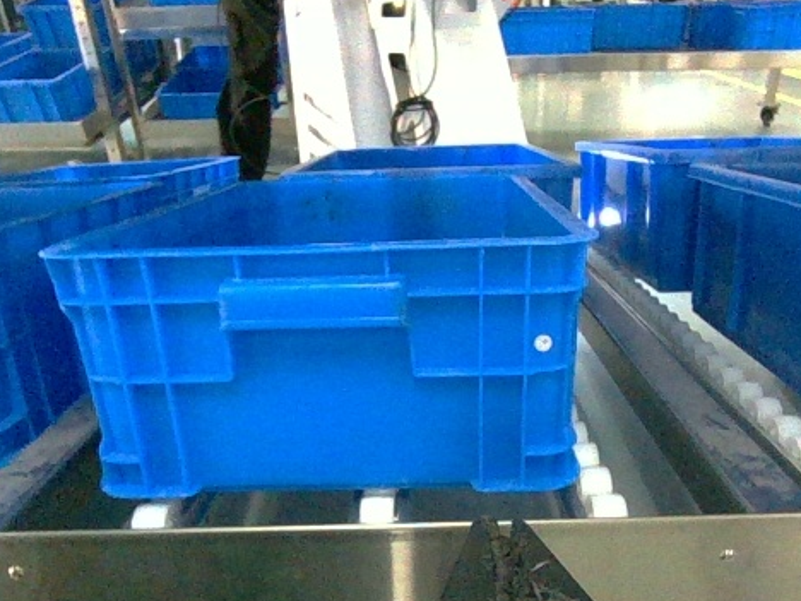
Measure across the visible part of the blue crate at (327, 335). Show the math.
Physical span: about 29.6 cm
Endpoints: (79, 340), (575, 331)
Span in the image = sqrt((575 - 79)^2 + (340 - 331)^2) = 496 px
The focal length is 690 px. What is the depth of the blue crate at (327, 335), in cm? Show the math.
Depth = focal length * physical span / span in the image = 690 * 29.6 / 496 = 41.2 cm
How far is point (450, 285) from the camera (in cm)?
38.5
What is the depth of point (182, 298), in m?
0.387
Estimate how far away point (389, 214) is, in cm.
79.8
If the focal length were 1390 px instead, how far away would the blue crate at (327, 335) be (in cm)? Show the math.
Depth = focal length * physical span / span in the image = 1390 * 29.6 / 496 = 83.0 cm
